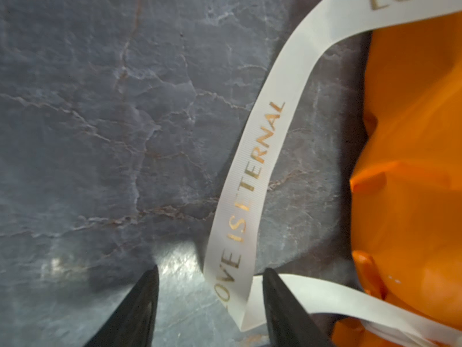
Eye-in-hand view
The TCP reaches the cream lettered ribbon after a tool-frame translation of 0.07 m right, 0.11 m up and 0.07 m forward.
